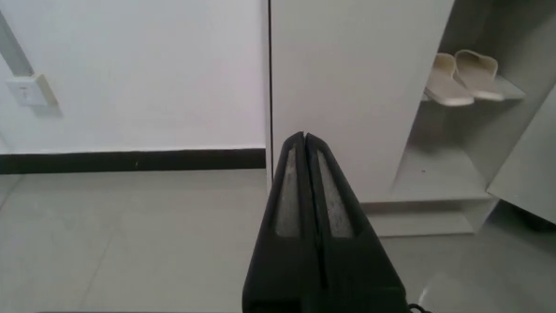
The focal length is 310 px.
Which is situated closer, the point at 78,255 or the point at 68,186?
the point at 78,255

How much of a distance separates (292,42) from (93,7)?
47.2 centimetres

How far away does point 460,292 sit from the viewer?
63.4 centimetres

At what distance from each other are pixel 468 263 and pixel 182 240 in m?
0.652

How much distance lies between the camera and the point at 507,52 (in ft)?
1.961

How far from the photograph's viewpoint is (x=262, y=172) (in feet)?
2.902

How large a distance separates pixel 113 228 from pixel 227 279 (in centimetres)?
32.4

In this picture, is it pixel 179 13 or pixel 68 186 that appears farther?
pixel 68 186

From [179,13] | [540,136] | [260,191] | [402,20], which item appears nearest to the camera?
[402,20]

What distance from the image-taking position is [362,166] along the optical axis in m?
0.569

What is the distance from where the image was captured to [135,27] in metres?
0.647

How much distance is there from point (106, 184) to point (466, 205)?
0.935m

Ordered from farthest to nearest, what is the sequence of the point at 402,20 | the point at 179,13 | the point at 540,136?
the point at 179,13 > the point at 540,136 > the point at 402,20

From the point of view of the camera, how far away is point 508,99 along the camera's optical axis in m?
0.595

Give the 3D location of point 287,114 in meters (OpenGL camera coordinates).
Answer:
(0.016, 0.065, -0.479)

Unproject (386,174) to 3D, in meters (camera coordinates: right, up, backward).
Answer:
(0.208, -0.035, -0.590)

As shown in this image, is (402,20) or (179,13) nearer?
(402,20)

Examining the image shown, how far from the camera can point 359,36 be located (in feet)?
1.340

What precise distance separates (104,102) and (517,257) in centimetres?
104.1

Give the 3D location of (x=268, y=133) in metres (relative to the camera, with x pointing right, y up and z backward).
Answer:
(-0.015, 0.037, -0.495)

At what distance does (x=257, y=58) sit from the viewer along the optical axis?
0.693 meters

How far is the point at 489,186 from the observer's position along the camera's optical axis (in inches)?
24.83

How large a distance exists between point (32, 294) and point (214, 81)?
58.5 cm
